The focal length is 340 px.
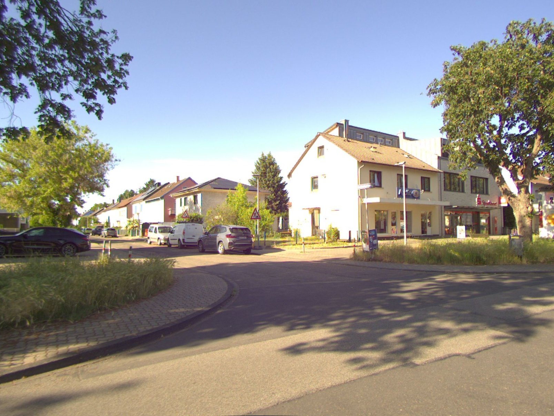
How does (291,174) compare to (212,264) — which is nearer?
(212,264)

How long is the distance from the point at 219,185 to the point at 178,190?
705 centimetres

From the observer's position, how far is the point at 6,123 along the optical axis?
8608 mm

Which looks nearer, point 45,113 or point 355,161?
point 45,113

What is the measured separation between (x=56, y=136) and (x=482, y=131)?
15483 mm

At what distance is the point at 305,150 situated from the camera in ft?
105

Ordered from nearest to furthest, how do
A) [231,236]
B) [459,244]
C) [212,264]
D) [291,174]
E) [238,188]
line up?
[212,264] → [459,244] → [231,236] → [291,174] → [238,188]

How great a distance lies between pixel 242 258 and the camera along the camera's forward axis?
14569mm

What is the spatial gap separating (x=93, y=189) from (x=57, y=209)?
4.18 meters

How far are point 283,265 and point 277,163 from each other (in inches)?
2191

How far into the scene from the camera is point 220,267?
39.1 feet

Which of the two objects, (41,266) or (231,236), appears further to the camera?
(231,236)

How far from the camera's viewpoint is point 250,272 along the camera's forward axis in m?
10.6

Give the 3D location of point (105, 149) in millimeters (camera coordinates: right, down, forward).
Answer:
(-18237, -5965, 35423)

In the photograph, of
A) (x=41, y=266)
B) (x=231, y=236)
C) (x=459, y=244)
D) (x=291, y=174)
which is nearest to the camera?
(x=41, y=266)

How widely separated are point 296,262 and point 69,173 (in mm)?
27882

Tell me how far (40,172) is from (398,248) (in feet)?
102

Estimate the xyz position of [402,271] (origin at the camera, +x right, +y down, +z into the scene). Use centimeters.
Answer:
(398, 193, 1099)

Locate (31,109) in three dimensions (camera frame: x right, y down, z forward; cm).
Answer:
(-618, -239, 833)

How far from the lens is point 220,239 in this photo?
18.4 meters

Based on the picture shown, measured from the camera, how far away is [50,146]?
31.8 meters

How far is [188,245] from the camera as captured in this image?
81.4 ft

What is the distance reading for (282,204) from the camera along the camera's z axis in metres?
68.2
